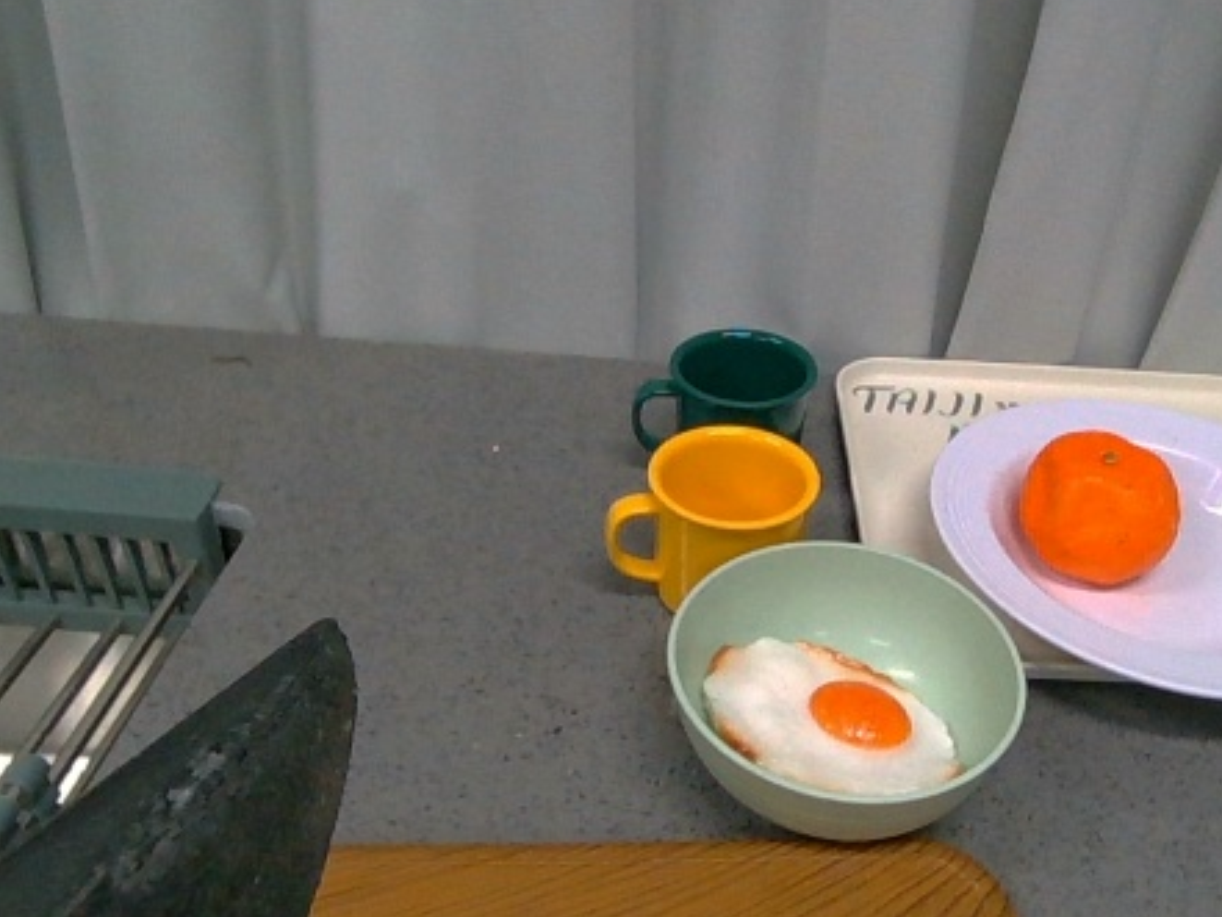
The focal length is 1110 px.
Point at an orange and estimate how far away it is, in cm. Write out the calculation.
Position in the image: (1098, 511)
Edges: (1023, 482), (1175, 533)
Apparent size = √((1175 - 1023)² + (533 - 482)²) = 160 px
True size ≈ 7.3 cm
Depth = focal length · true size / apparent size = 1110 · 7.3 / 160 = 50.6 cm
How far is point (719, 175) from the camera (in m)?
0.652
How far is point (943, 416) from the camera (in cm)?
66.7
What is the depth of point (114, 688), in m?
0.523
